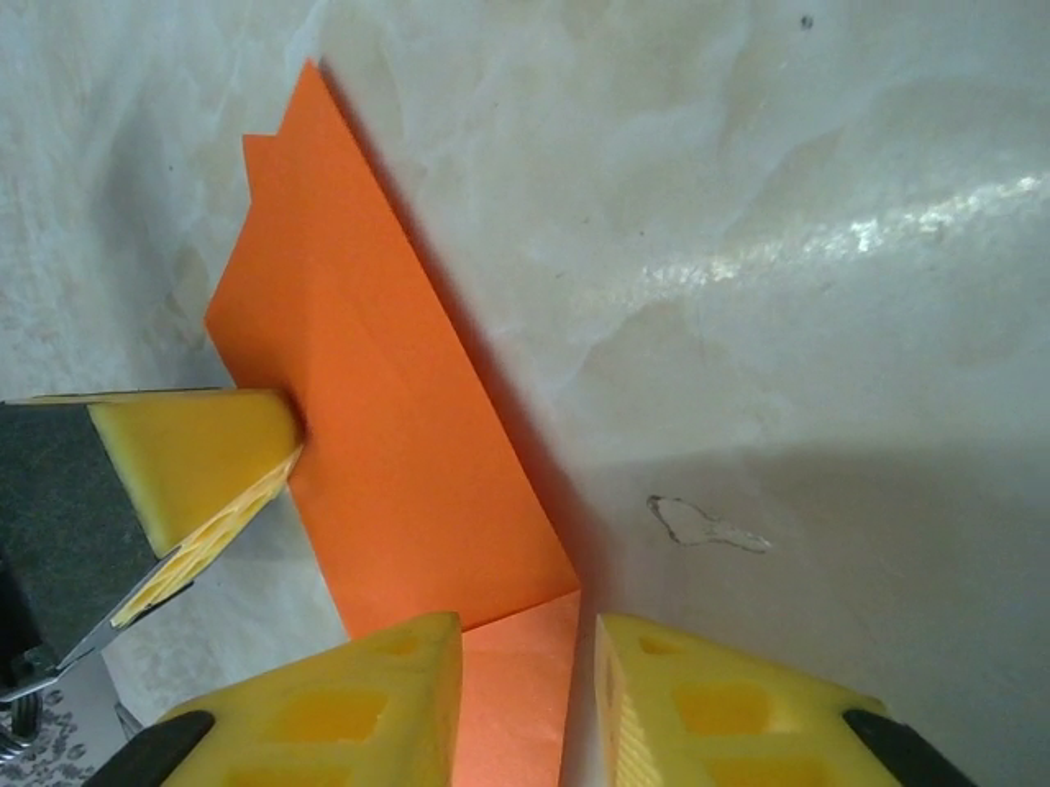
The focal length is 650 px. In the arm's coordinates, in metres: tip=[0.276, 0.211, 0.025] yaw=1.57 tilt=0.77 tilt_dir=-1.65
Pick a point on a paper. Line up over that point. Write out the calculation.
Paper: at (410, 476)
Spot straight below the gripper: (599, 590)
Offset right in the image ≈ -0.045 m
Offset up in the image ≈ 0.005 m
Image right, in the arm's axes = (cos(yaw), sin(yaw)) = (cos(1.57), sin(1.57)) = (0.001, 1.000)
Image up, in the arm's axes = (-sin(yaw), cos(yaw)) = (-1.000, 0.001)
Move = offset right · image right + offset up · image up = -0.045 · (0.001, 1.000) + 0.005 · (-1.000, 0.001) = (-0.005, -0.045) m
Goal = tip + move = (0.276, 0.211) + (-0.005, -0.045) = (0.271, 0.166) m
Length of the move = √((-0.005)² + (-0.045)²) = 0.045 m
Already lined up (within 0.02 m)? 0.045 ≥ 0.02, so no
